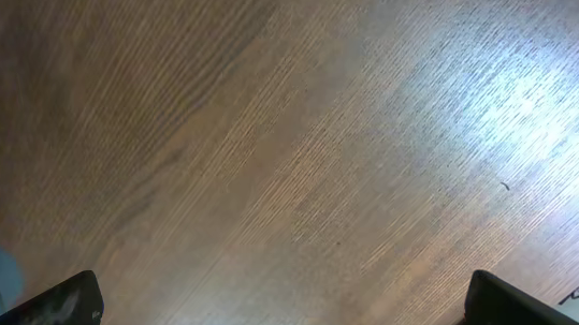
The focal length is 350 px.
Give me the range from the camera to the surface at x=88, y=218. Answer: About 275 mm from the camera.
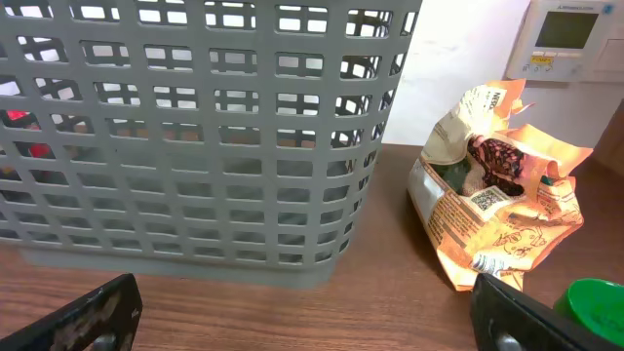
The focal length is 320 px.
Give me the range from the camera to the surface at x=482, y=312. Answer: About 85 mm from the camera.
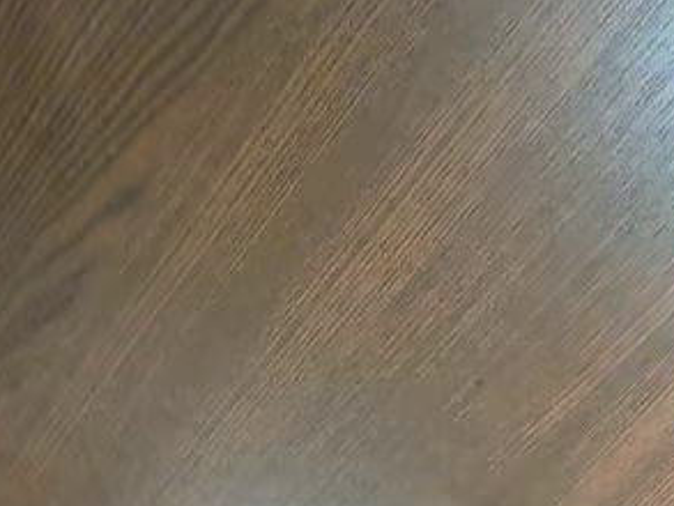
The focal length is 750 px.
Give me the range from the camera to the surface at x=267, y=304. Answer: About 281 mm from the camera.
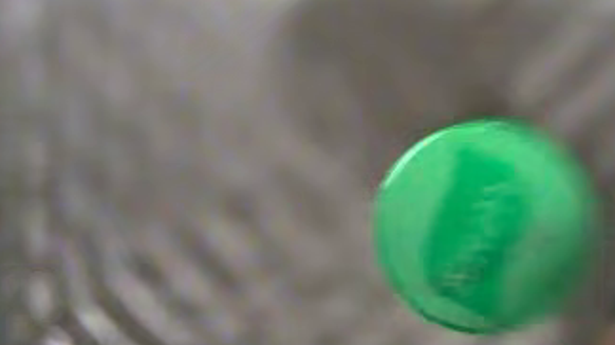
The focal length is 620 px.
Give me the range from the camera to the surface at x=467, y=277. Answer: About 187 mm from the camera.
